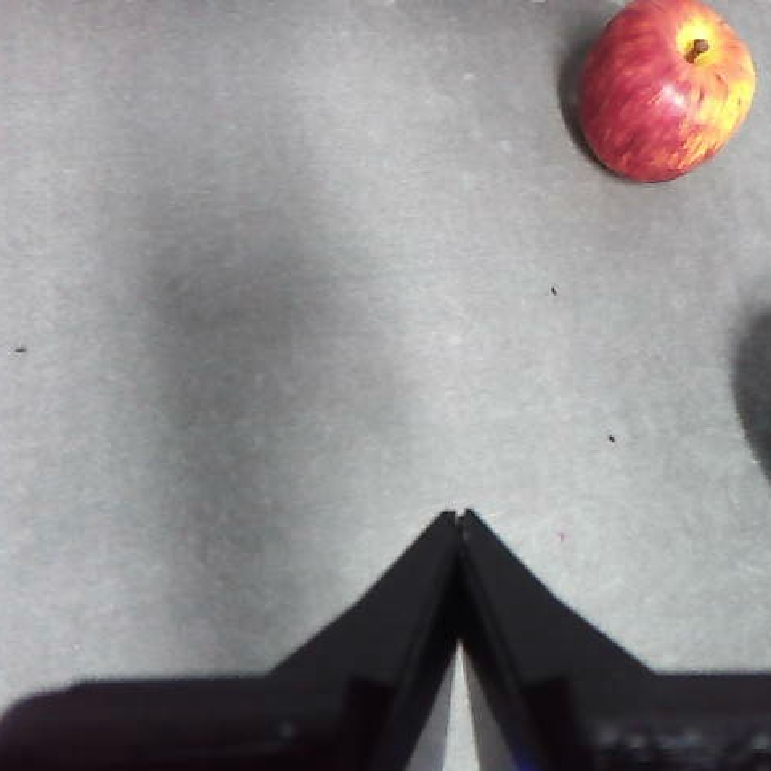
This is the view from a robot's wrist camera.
Please give the horizontal and the vertical move that line up the jaws with the apple @ column 667, row 79. No need to be exact.
Answer:
Slide 3 inches right and 3 inches up.
how far is the apple @ column 667, row 79 in front of gripper along the direction its pointing
No need to be exact.
Answer:
The apple @ column 667, row 79 is 9 inches ahead.
